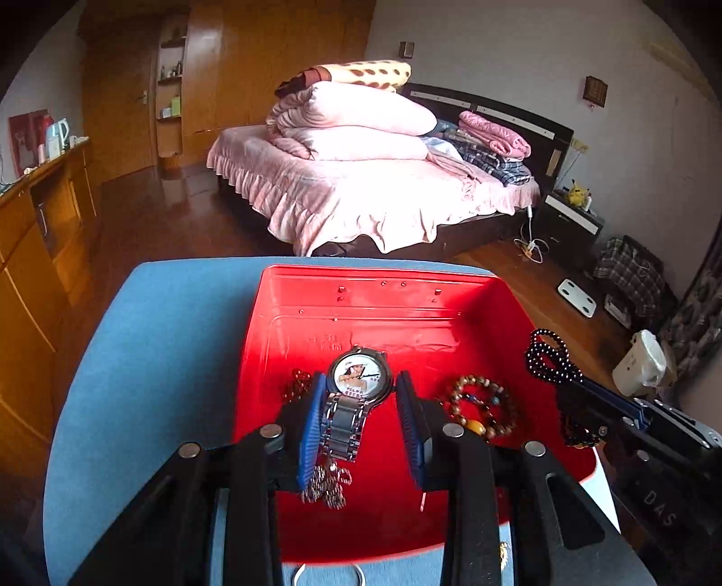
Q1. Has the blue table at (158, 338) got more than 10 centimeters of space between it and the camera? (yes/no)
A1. Yes

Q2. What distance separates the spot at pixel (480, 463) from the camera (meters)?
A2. About 0.062 meters

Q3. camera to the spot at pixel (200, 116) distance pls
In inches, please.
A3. About 81.2 inches

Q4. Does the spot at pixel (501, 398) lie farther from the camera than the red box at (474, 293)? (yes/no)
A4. No

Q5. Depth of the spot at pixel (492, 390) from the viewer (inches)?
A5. About 9.4 inches

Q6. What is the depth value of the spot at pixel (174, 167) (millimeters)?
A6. About 2270 millimeters

